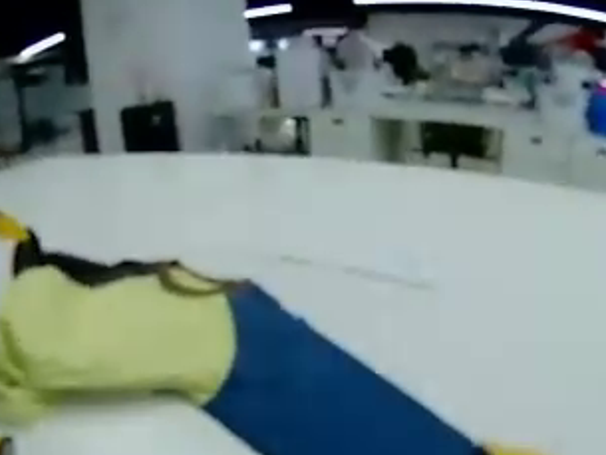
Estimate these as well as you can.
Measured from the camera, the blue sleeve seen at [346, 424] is 29.8 centimetres away.
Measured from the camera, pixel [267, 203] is 82.3 centimetres away.
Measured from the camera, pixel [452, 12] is 549.5 centimetres away.
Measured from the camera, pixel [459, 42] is 553.9 centimetres away.
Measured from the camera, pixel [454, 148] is 317.0 centimetres away.
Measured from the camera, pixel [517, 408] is 29.9 centimetres away.
